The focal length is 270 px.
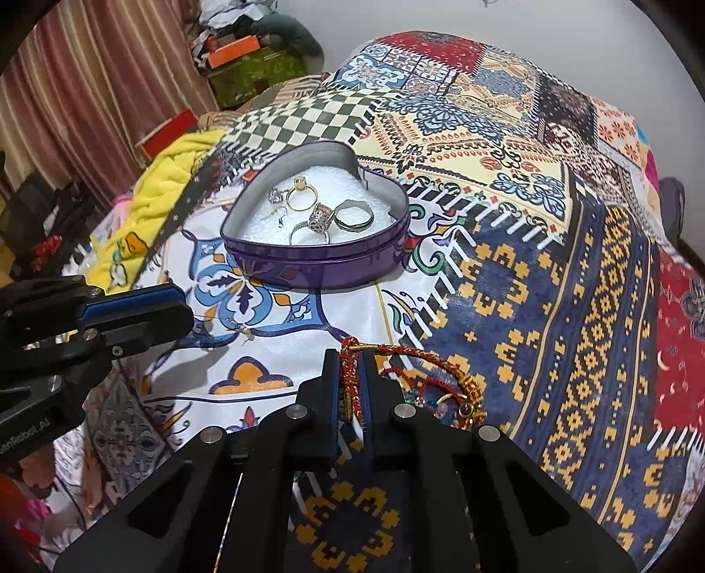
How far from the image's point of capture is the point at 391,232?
0.122 meters

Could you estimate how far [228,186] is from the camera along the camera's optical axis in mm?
202

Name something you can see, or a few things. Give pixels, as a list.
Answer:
- red braided bracelet [409, 368]

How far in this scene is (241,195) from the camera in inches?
5.69

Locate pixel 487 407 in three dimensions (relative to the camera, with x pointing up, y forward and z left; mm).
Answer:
(-52, 101, -64)

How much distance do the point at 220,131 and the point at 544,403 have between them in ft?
1.926

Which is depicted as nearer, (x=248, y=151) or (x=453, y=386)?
(x=453, y=386)

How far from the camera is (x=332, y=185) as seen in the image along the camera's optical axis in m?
0.158

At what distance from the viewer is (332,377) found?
0.098 m

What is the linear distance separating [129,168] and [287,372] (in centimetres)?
177.6

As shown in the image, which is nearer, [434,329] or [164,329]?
[164,329]

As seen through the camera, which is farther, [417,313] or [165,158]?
[165,158]

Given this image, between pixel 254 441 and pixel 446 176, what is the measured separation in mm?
167

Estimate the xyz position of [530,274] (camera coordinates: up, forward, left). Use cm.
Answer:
(0.9, 12.3, -10.1)

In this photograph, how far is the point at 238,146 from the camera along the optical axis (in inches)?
9.09

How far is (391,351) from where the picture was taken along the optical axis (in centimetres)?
11.9

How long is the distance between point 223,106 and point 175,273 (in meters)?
1.771

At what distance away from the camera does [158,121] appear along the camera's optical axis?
1134mm
